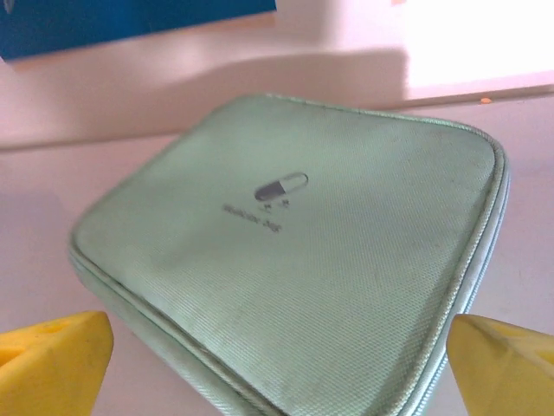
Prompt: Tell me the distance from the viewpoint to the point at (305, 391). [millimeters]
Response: ~141 mm

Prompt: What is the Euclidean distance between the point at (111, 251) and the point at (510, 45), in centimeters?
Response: ~46.6 cm

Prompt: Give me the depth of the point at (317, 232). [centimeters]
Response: ~19.9 cm

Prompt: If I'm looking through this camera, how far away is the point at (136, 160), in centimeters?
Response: ~47.3 cm

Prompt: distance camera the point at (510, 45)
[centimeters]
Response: ~38.7 cm

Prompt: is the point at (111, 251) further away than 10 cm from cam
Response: yes

